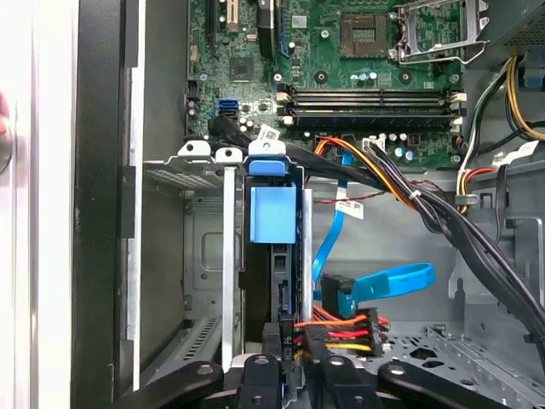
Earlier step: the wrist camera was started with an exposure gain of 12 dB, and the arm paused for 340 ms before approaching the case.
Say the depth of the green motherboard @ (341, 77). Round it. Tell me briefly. 30 centimetres, roughly.
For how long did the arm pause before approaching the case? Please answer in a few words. 340 ms
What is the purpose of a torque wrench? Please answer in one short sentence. A torque wrench tightens a fastener to a specified torque.
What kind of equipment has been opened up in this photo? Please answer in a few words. A desktop computer case
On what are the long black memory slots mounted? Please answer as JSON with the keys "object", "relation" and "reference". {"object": "memory slots", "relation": "on", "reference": "circuit board"}
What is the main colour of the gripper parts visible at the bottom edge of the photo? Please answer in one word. Black
